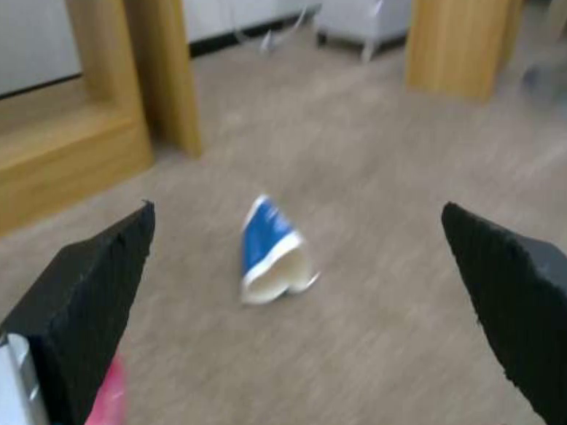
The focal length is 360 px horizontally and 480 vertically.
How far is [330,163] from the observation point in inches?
30.37

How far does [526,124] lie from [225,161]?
72.6 cm

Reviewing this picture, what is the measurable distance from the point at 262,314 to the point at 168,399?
0.143m

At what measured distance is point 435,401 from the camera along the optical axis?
38.4 cm

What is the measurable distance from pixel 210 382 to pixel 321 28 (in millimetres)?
1311

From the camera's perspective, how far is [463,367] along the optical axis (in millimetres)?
411

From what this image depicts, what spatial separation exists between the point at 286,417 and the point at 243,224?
300mm

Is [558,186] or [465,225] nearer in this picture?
[465,225]

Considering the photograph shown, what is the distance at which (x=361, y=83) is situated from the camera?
1139mm

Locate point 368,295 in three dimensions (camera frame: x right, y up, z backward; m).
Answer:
(0.118, -0.087, -0.497)

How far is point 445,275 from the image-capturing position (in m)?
0.519

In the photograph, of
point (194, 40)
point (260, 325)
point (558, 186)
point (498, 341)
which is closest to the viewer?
point (498, 341)

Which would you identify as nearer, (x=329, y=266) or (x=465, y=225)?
(x=465, y=225)

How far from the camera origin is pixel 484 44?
94.5 cm

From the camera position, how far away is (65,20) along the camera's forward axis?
1.111m

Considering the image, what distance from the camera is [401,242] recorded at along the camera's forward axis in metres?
0.577

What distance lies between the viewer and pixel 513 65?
46.90 inches

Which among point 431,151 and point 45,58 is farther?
point 45,58

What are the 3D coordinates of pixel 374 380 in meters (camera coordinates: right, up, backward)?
(0.104, -0.144, -0.404)

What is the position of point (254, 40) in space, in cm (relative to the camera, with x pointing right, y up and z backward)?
(-13.6, 59.7, -164.0)

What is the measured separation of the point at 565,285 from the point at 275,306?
42.5 centimetres

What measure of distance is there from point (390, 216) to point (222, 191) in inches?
12.77

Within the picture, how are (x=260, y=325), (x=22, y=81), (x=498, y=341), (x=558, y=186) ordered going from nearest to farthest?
(x=498, y=341)
(x=260, y=325)
(x=558, y=186)
(x=22, y=81)
